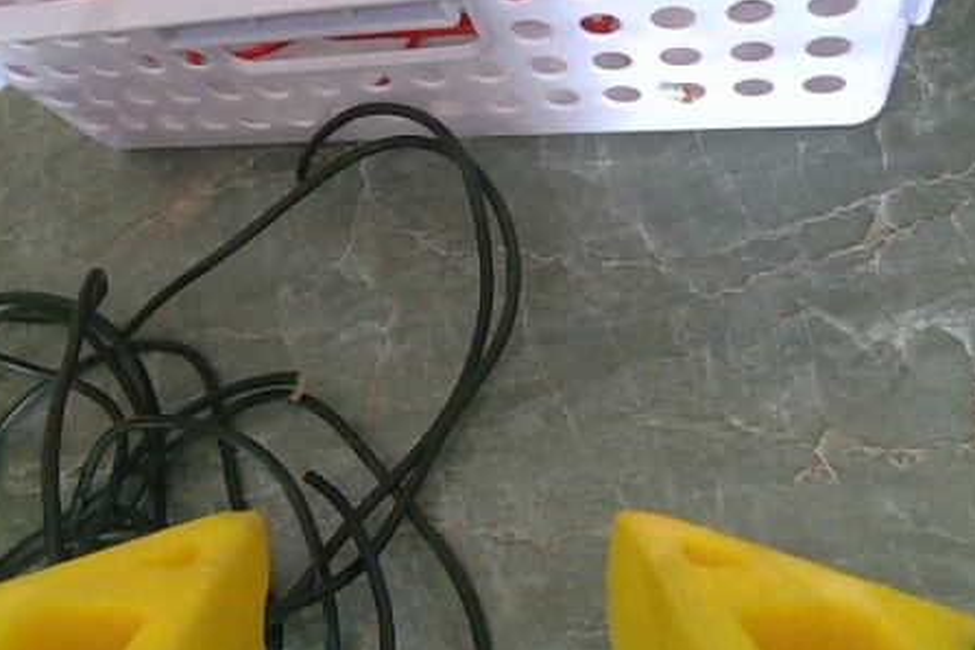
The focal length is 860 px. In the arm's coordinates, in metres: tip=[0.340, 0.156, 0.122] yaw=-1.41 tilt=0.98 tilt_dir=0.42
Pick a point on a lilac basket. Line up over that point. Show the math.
Lilac basket: at (712, 44)
Where the gripper would land: (614, 610)
Error right in the picture ≈ 0.039 m
Error up in the picture ≈ 0.104 m
Picture right, in the arm's axes = (cos(yaw), sin(yaw)) = (cos(-1.41), sin(-1.41)) = (0.160, -0.987)
Picture up, in the arm's axes = (-sin(yaw), cos(yaw)) = (0.987, 0.160)
Move = error right · picture right + error up · picture up = 0.039 · (0.160, -0.987) + 0.104 · (0.987, 0.160) = (0.109, -0.022) m
New position = tip + move = (0.340, 0.156) + (0.109, -0.022) = (0.449, 0.134) m
Distance to move = √(0.109² + (-0.022)²) = 0.111 m
Lined up before moving (within 0.02 m)? 0.111 ≥ 0.02, so no
